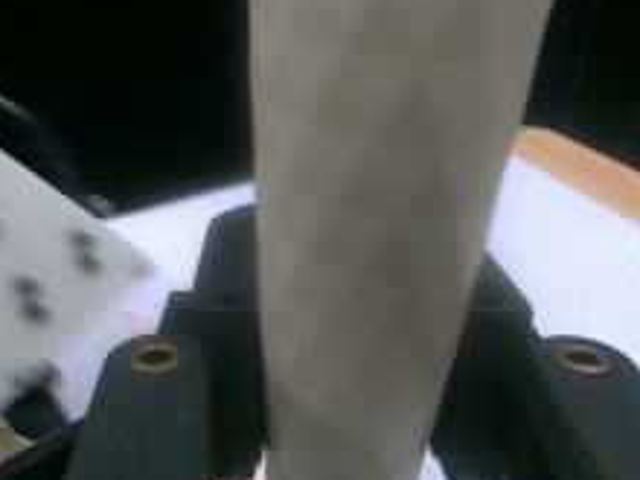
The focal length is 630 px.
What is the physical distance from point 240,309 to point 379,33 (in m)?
0.042

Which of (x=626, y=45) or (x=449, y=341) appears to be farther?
(x=626, y=45)

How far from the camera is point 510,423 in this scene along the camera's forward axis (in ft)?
0.257

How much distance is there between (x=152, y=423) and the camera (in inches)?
2.41

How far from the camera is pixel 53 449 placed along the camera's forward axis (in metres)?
0.068

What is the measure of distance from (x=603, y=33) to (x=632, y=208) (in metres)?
0.988

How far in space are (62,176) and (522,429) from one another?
0.437 feet

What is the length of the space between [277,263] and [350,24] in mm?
26

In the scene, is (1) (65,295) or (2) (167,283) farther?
(2) (167,283)

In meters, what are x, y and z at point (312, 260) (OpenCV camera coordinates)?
(-0.001, 0.002, 0.060)

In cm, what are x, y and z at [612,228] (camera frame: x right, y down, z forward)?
(18.1, -0.7, 40.4)

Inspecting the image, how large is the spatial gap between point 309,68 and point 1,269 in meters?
0.106

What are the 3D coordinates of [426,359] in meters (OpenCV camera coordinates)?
(0.011, 0.013, 0.069)

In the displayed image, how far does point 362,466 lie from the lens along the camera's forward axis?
0.250ft

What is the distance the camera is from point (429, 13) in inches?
1.79

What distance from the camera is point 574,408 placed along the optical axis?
0.214ft

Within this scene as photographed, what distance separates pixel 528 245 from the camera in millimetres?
385

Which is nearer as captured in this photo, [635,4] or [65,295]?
[65,295]

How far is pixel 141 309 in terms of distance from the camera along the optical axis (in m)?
0.323

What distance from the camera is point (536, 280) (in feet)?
1.170

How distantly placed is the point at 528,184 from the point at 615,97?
102.7cm

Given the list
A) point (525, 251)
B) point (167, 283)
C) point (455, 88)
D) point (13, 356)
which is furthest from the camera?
point (525, 251)

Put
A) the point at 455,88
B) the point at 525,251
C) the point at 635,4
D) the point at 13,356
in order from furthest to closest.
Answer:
1. the point at 635,4
2. the point at 525,251
3. the point at 13,356
4. the point at 455,88
